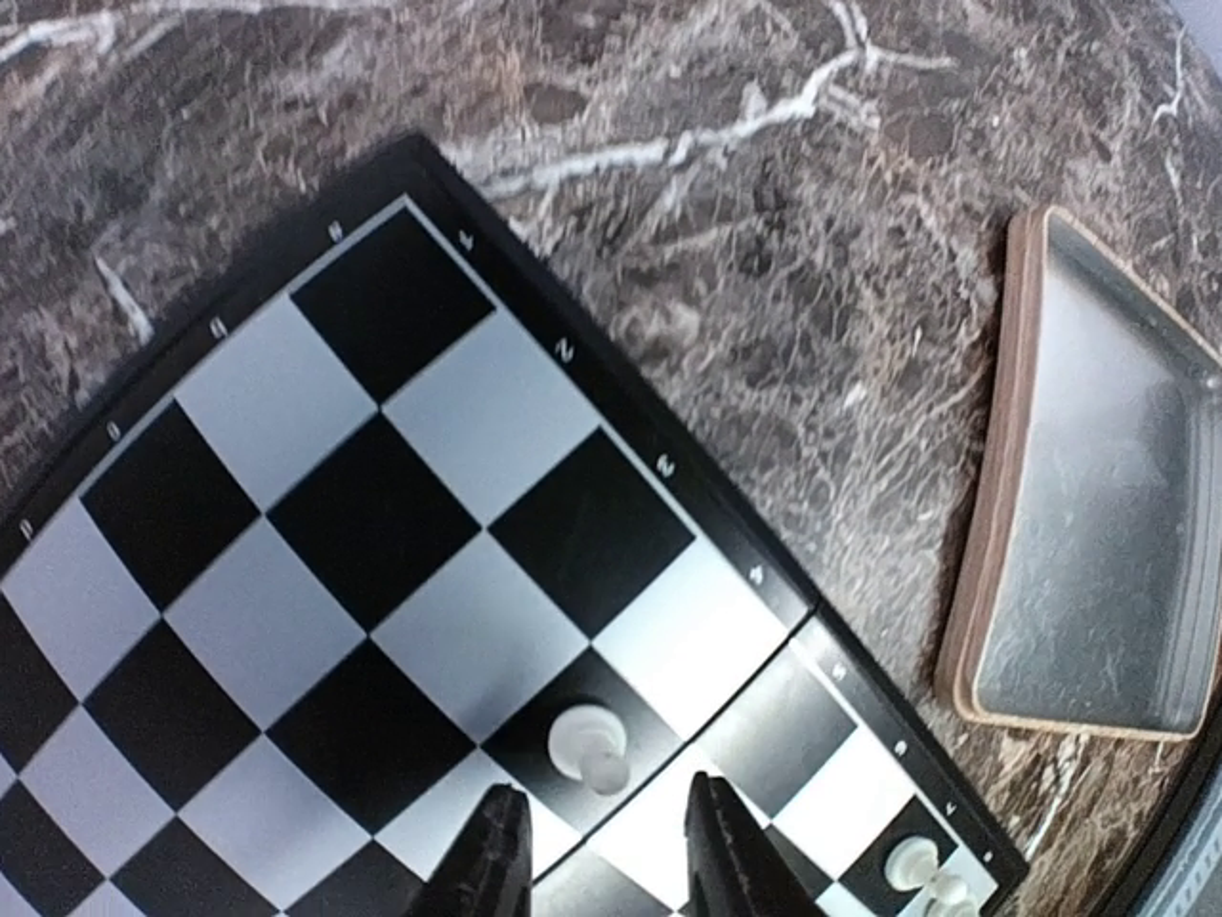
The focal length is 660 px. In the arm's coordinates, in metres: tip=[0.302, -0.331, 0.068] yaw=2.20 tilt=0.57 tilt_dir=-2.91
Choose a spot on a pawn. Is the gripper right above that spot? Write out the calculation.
Pawn: pixel (587, 740)
Going straight down, the gripper lands at: (572, 748)
Error right in the image ~ 0.004 m
Error up in the image ~ 0.000 m
Image right, in the arm's axes = (cos(yaw), sin(yaw)) = (cos(2.20), sin(2.20)) = (-0.589, 0.808)
Image up, in the arm's axes = (-sin(yaw), cos(yaw)) = (-0.808, -0.589)
Move = error right * image right + error up * image up = 0.004 * (-0.589, 0.808) + 0.000 * (-0.808, -0.589) = (-0.002, 0.003) m
Goal = tip + move = (0.302, -0.331) + (-0.002, 0.003) = (0.300, -0.328) m
Distance to move = sqrt((-0.002)**2 + 0.003**2) = 0.004 m
Lined up (within 0.02 m)? 0.004 < 0.02, so yes
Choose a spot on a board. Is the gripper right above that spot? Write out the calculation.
Board: pixel (384, 520)
Going straight down, the gripper lands at: (572, 748)
Error right in the image ~ -0.036 m
Error up in the image ~ 0.046 m
Image right, in the arm's axes = (cos(yaw), sin(yaw)) = (cos(2.20), sin(2.20)) = (-0.589, 0.808)
Image up, in the arm's axes = (-sin(yaw), cos(yaw)) = (-0.808, -0.589)
Move = error right * image right + error up * image up = -0.036 * (-0.589, 0.808) + 0.046 * (-0.808, -0.589) = (-0.016, -0.056) m
Goal = tip + move = (0.302, -0.331) + (-0.016, -0.056) = (0.286, -0.387) m
Distance to move = sqrt((-0.016)**2 + (-0.056)**2) = 0.058 m
Lined up (within 0.02 m)? 0.058 >= 0.02, so no
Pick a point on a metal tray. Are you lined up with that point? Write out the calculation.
Metal tray: pixel (1083, 616)
Going straight down, the gripper lands at: (572, 748)
Error right in the image ~ 0.184 m
Error up in the image ~ 0.006 m
Image right, in the arm's axes = (cos(yaw), sin(yaw)) = (cos(2.20), sin(2.20)) = (-0.589, 0.808)
Image up, in the arm's axes = (-sin(yaw), cos(yaw)) = (-0.808, -0.589)
Move = error right * image right + error up * image up = 0.184 * (-0.589, 0.808) + 0.006 * (-0.808, -0.589) = (-0.113, 0.145) m
Goal = tip + move = (0.302, -0.331) + (-0.113, 0.145) = (0.189, -0.186) m
Distance to move = sqrt((-0.113)**2 + 0.145**2) = 0.184 m
Lined up (within 0.02 m)? 0.184 >= 0.02, so no
